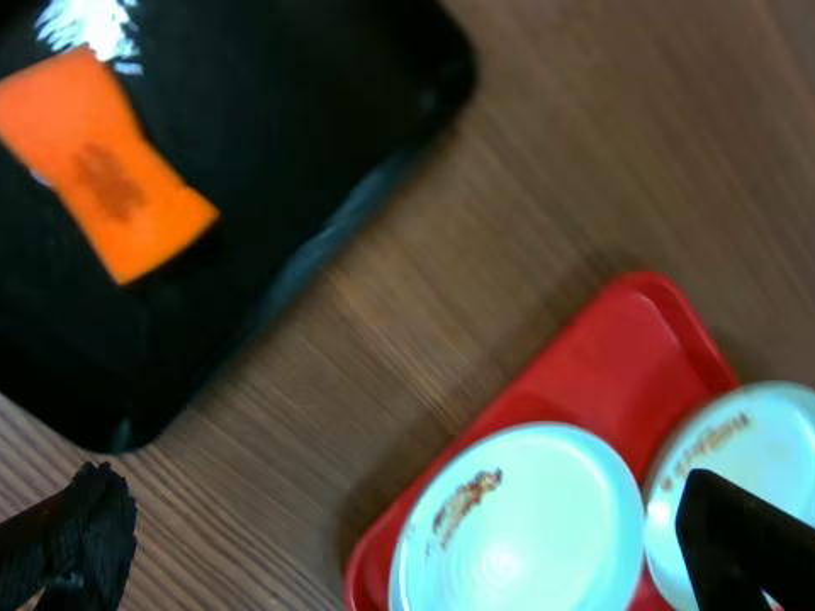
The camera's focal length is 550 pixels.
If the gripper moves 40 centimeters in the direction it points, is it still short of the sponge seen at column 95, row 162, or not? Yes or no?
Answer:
no
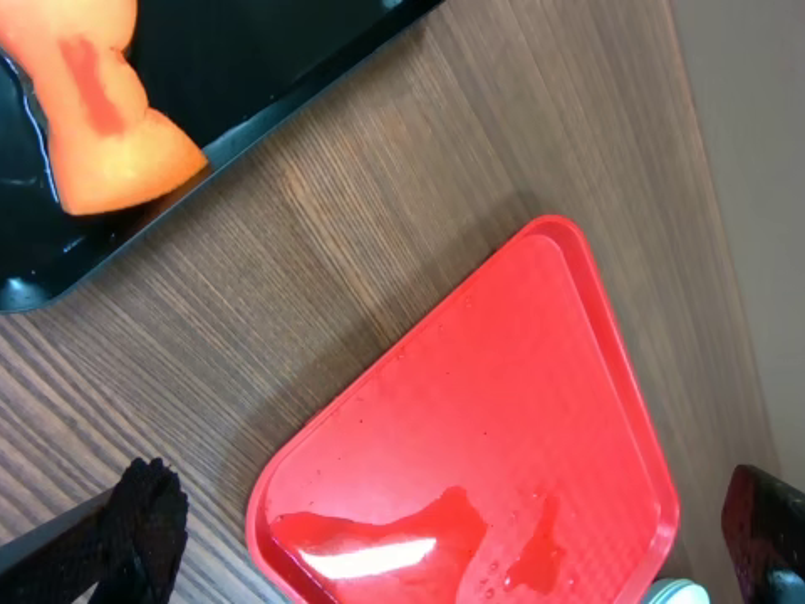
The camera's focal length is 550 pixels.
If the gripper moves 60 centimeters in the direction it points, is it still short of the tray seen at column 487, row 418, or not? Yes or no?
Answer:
no
